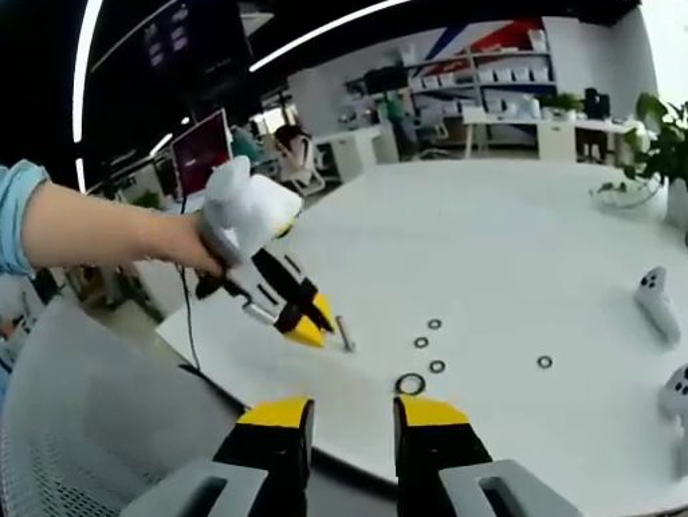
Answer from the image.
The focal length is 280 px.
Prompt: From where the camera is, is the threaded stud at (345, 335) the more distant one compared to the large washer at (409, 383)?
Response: yes

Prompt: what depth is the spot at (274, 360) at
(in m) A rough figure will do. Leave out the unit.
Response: 0.39

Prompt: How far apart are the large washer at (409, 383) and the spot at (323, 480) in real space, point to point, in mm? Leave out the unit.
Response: 147

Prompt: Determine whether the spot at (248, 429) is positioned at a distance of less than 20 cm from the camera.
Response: yes

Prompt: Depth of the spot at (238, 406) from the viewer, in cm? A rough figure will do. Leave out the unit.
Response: 35

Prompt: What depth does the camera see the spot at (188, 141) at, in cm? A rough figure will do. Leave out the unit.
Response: 84

